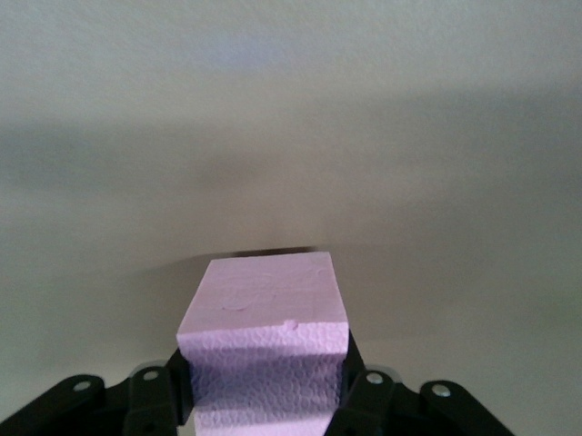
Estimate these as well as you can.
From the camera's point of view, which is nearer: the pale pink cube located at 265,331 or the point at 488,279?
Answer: the pale pink cube located at 265,331
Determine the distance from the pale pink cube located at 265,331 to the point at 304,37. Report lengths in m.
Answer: about 0.117 m
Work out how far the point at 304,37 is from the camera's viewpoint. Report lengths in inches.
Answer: about 5.7 in
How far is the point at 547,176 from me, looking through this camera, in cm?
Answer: about 17.8 cm
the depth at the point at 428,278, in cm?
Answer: about 19.8 cm
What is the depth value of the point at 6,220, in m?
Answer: about 0.172 m
